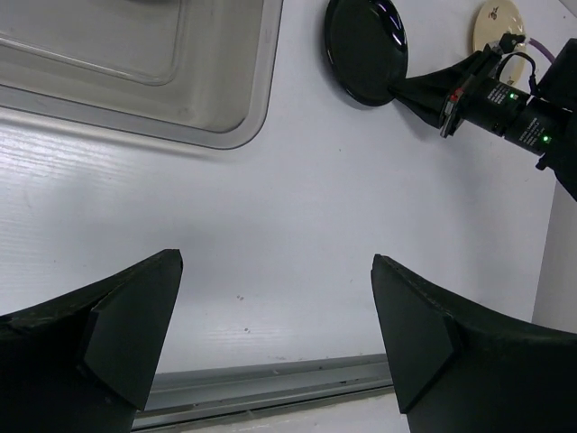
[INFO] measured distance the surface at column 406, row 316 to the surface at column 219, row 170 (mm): 307
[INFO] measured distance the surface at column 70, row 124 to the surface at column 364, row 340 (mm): 451
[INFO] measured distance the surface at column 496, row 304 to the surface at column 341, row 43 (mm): 570
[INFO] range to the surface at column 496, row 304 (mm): 685
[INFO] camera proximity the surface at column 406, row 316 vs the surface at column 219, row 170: surface at column 406, row 316
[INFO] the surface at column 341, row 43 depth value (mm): 435
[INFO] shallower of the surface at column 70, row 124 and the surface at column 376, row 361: surface at column 70, row 124
